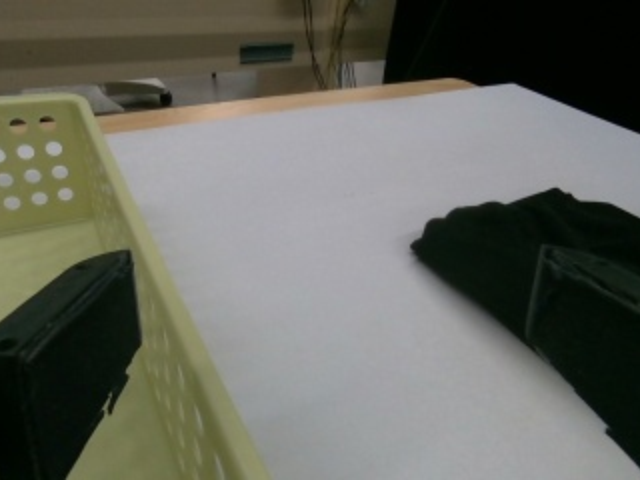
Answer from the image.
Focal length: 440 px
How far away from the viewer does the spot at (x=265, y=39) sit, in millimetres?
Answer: 1472
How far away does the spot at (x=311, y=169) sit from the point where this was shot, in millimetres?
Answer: 380
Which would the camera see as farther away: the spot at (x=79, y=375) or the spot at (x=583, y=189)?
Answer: spot at (x=583, y=189)
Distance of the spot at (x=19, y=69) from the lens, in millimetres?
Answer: 1146
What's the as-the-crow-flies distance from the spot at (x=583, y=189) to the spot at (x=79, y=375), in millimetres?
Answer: 444
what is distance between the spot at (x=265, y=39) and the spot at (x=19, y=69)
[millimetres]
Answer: 758
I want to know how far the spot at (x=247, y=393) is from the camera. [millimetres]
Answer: 199
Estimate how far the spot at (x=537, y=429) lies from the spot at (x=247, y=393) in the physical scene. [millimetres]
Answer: 134
